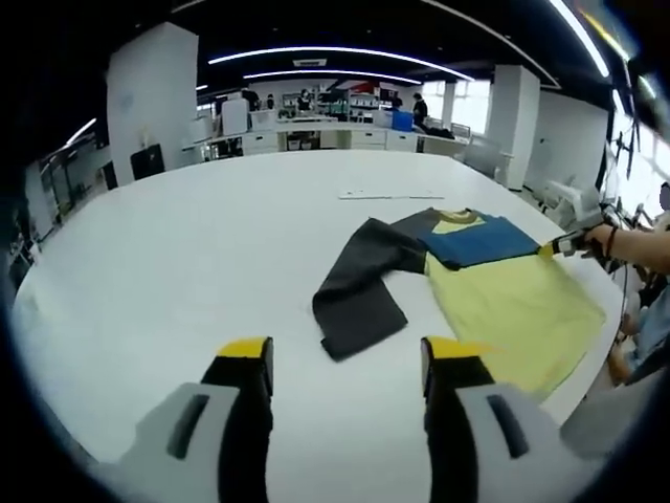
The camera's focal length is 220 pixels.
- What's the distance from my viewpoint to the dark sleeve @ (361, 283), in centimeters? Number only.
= 27.7
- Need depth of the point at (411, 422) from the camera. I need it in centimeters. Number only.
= 14.0
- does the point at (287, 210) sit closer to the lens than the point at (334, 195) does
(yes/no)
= yes
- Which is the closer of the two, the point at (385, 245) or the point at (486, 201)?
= point at (385, 245)
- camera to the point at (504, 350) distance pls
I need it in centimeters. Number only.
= 18.8
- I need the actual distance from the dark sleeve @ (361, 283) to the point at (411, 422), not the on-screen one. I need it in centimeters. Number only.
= 17.7
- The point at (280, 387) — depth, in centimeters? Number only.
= 16.7
